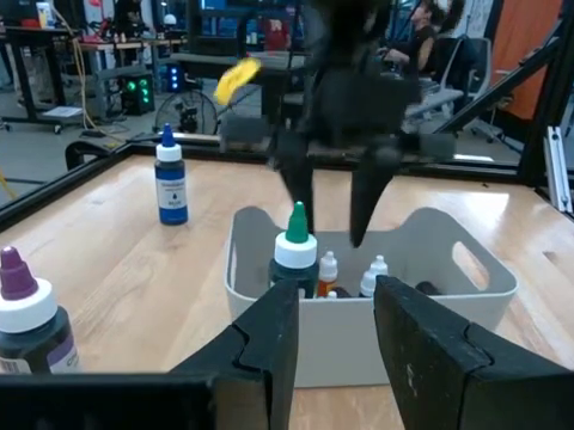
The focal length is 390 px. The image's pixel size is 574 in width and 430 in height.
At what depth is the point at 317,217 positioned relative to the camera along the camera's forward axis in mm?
507

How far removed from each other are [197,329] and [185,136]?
20.87 inches

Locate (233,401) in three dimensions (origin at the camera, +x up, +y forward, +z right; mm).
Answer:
(-20, 42, -6)

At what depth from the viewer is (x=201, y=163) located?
2.245 ft

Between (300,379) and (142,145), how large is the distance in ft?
1.909

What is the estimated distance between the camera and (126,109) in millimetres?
3805

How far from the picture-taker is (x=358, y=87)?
241mm

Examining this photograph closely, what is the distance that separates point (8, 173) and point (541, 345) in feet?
10.511

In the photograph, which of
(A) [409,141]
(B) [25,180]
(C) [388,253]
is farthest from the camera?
(B) [25,180]

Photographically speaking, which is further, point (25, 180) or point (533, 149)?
point (25, 180)

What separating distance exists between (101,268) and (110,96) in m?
3.840

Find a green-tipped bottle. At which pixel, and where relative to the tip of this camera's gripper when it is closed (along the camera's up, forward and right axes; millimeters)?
(294, 253), offset (-4, 132, -8)

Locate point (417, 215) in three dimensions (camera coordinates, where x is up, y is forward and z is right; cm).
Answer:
(-0.1, 35.0, 12.0)

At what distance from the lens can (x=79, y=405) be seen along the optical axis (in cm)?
3.6

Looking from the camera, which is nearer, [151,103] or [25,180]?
[25,180]

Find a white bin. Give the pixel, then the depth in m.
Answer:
[437,281], 0.330 m

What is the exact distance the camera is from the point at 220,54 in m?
1.146

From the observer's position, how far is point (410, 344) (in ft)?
0.257

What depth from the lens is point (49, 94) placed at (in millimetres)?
3693
